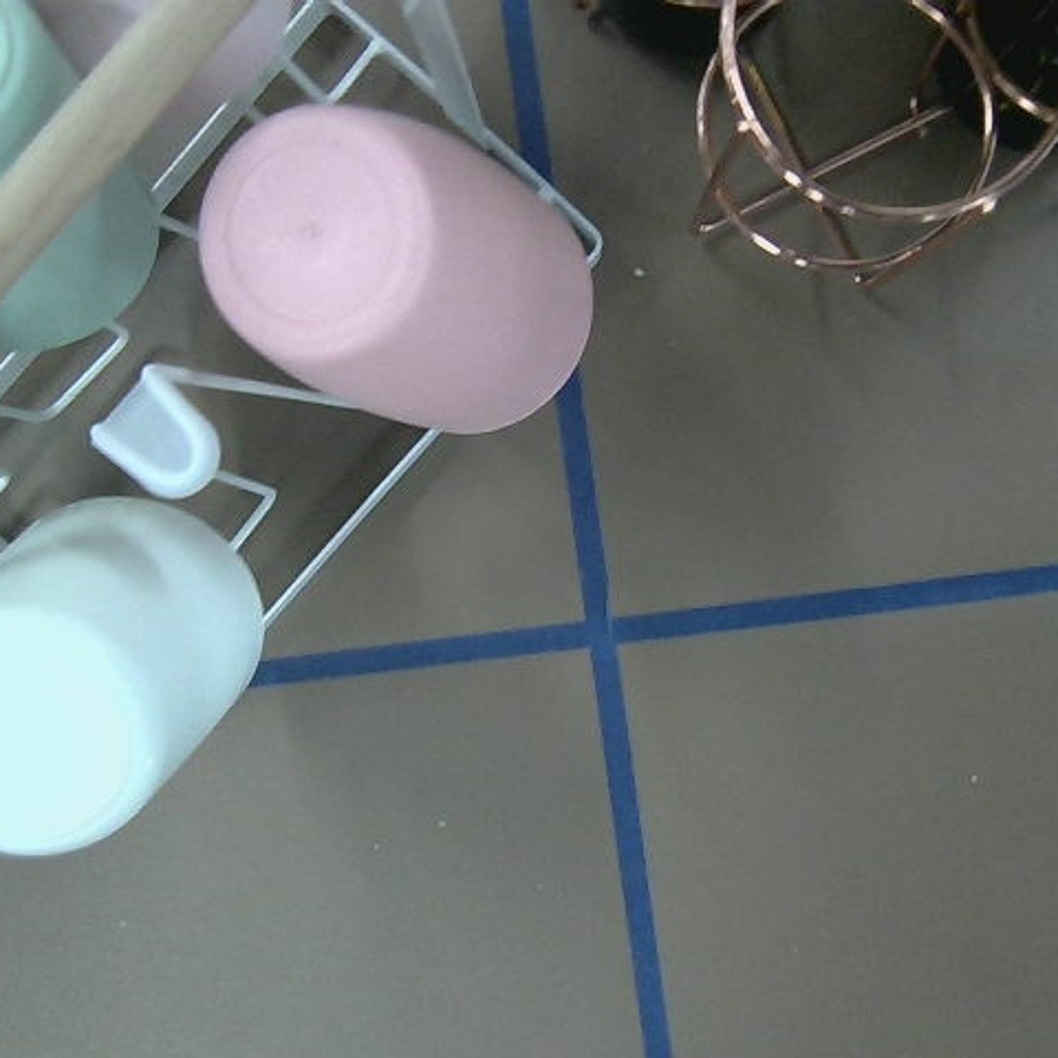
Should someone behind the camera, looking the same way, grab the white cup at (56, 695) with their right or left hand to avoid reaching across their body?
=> left
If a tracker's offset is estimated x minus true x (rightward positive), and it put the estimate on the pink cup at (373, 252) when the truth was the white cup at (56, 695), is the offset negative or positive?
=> positive
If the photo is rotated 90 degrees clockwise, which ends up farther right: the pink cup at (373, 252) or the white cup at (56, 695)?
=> the pink cup
